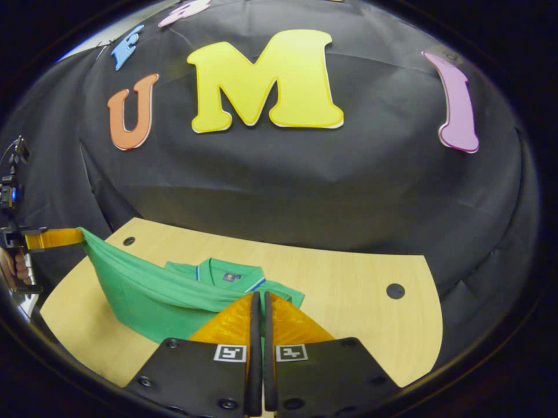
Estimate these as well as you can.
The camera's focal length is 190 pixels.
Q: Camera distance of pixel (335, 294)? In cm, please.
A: The camera sees pixel (335, 294) at a depth of 37.6 cm.
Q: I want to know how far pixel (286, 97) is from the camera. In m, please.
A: In camera coordinates, pixel (286, 97) has a depth of 0.321 m.
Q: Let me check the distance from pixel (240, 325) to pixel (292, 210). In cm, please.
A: distance from pixel (240, 325) to pixel (292, 210) is roughly 38.7 cm
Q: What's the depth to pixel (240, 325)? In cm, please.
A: The z-distance from the camera to pixel (240, 325) is 8.4 cm.
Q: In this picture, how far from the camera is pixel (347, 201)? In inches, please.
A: The distance between the lens and pixel (347, 201) is 16.2 in.
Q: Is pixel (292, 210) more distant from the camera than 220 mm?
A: yes
